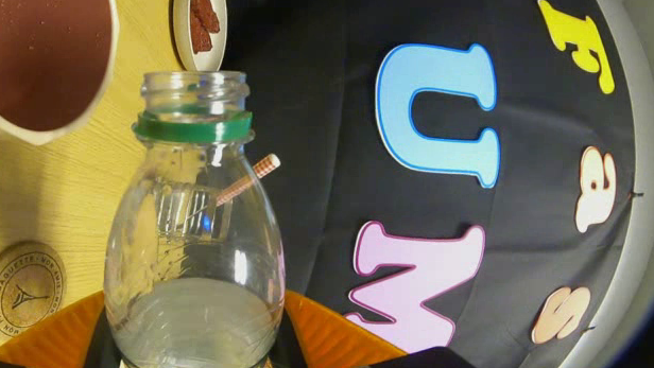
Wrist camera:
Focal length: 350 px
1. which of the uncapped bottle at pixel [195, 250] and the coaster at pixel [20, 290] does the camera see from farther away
It's the coaster.
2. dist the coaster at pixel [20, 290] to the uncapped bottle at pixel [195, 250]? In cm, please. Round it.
24 cm or so.
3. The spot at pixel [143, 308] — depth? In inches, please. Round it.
About 4 in from the camera.
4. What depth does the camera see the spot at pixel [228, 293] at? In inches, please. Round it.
Close to 4 in.
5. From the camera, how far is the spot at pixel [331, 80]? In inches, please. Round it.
It's roughly 27 in from the lens.
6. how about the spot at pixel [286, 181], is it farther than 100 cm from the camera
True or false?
false
